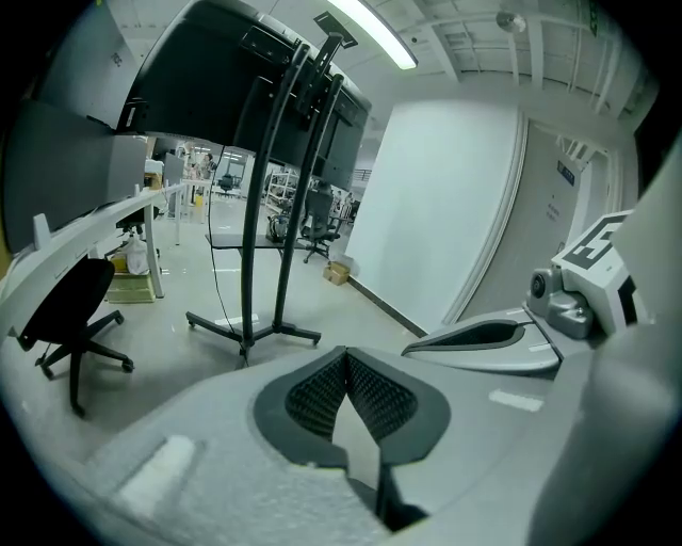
Q: how far between the point at (285,353) and the point at (461,282)
Report lengths in m.
A: 1.40
Q: how far between the point at (388,148) and the point at (465,237)
Report lengths in m.
A: 1.29
Q: how far between the point at (408,236) and the point at (415,261)
Report lengths in m.
A: 0.26
Q: Depth comparison between the point at (285,353) and the point at (408,236): which is farther?
A: point at (408,236)
Q: Depth difference? the point at (388,148) vs. the point at (465,237). Report lengths in m.
A: 0.44
Q: Quick one: depth of the point at (415,261)? Report lengths in m.
A: 1.43
Q: distance camera the point at (373,266)
Report lengths in m.
A: 1.77
